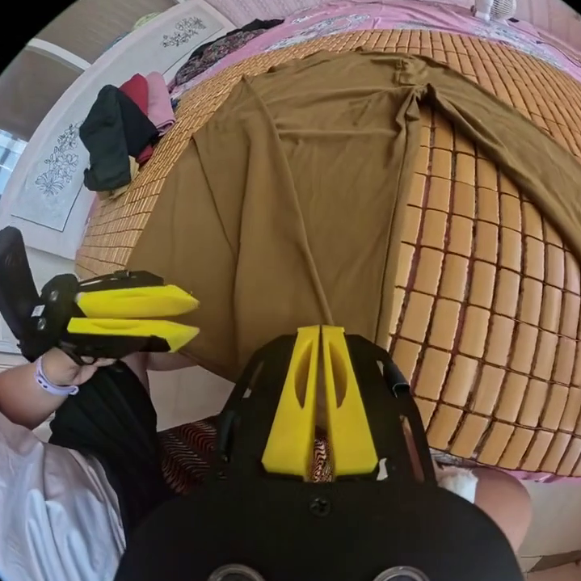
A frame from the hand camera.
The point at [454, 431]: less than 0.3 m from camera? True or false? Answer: True
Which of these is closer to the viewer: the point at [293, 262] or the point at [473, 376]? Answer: point at [473, 376]
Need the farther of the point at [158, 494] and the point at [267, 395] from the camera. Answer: point at [158, 494]
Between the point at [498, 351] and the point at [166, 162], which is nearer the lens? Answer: point at [498, 351]
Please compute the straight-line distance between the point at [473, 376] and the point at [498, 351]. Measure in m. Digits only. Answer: 0.029
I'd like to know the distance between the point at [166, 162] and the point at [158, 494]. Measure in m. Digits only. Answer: 0.645
